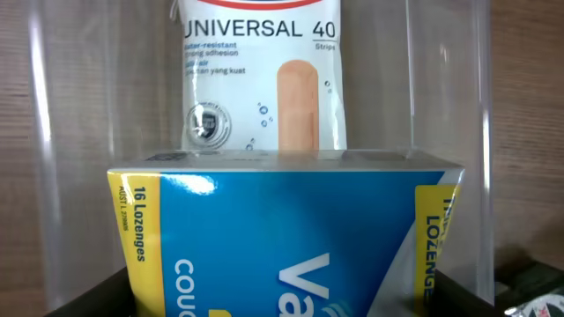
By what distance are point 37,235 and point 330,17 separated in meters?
0.200

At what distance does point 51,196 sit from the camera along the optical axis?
16.4 centimetres

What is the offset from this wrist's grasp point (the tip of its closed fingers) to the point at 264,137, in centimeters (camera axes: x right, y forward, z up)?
(-0.7, 3.8, 4.4)

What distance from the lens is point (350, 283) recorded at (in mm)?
64

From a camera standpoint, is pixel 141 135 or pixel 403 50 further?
pixel 403 50

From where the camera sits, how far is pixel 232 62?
0.425 feet

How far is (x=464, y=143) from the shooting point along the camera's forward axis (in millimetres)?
203

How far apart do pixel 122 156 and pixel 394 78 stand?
18.1 centimetres

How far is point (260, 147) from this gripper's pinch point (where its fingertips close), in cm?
5.5

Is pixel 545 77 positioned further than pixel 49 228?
Yes

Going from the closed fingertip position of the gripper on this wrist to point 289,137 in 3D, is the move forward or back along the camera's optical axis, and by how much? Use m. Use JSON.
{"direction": "forward", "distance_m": 0.039}

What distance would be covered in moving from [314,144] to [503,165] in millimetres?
165

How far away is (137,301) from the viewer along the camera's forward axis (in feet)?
0.217

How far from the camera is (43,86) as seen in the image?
161 mm

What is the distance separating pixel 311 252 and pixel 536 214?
240mm

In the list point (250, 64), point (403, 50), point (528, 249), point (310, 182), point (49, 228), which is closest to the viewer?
point (310, 182)

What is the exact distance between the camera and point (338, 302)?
0.065 metres

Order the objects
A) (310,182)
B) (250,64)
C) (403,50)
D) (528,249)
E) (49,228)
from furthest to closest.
(528,249)
(403,50)
(49,228)
(250,64)
(310,182)

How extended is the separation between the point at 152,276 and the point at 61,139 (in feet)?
0.476

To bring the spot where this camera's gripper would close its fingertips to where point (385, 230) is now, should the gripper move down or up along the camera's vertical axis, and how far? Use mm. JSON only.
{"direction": "up", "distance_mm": 18}

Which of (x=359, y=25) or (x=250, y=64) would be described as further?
(x=359, y=25)

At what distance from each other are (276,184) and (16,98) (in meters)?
0.182

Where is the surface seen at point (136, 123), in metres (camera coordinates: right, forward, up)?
(-0.087, 0.169, 0.021)

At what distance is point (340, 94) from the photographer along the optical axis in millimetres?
139

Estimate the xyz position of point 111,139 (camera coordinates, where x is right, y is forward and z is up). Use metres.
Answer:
(-0.101, 0.168, 0.012)

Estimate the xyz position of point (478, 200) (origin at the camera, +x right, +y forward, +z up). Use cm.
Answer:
(14.2, 20.6, -3.0)

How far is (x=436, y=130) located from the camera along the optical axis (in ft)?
0.654
